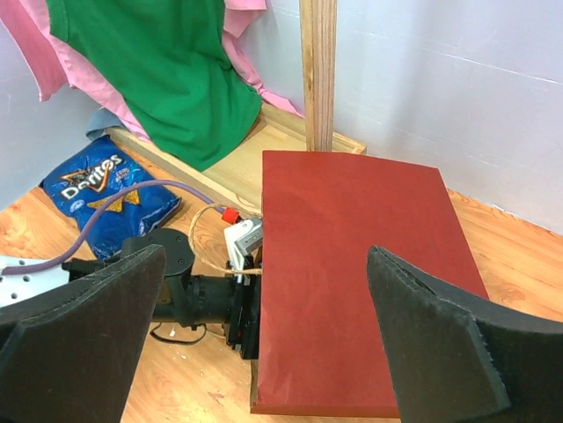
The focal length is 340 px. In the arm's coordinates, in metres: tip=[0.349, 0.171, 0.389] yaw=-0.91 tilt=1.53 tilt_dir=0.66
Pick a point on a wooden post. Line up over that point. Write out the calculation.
Wooden post: pixel (318, 13)
Spot straight below the gripper: (294, 396)
Error right in the picture ≈ 0.045 m
Error up in the picture ≈ 0.298 m
Picture right, in the arm's axes = (cos(yaw), sin(yaw)) = (cos(-0.91), sin(-0.91)) = (0.614, -0.790)
Picture up, in the arm's axes = (-sin(yaw), cos(yaw)) = (0.790, 0.614)
Move = error right × picture right + error up × picture up = 0.045 × (0.614, -0.790) + 0.298 × (0.790, 0.614) = (0.263, 0.147) m
Goal = tip + move = (0.349, 0.171) + (0.263, 0.147) = (0.612, 0.318) m
Length of the move = √(0.263² + 0.147²) = 0.301 m
Lined up already (within 0.02 m)? 0.301 ≥ 0.02, so no
